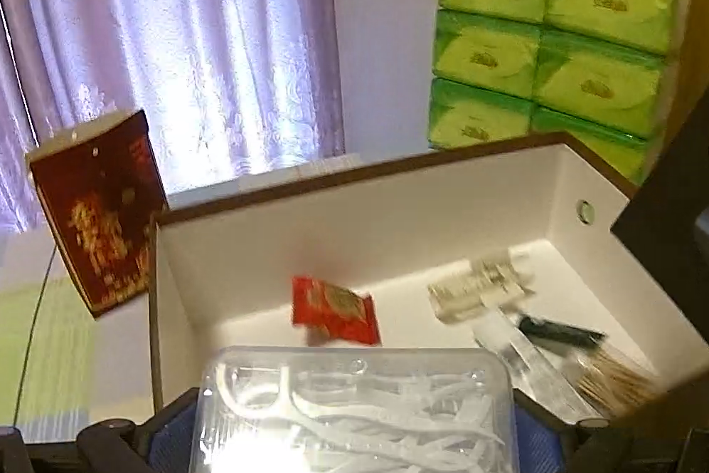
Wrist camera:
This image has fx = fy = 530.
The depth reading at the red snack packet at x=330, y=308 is 39 cm.
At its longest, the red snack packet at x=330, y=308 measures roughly 7 cm.
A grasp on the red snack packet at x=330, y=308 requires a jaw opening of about 4 cm.
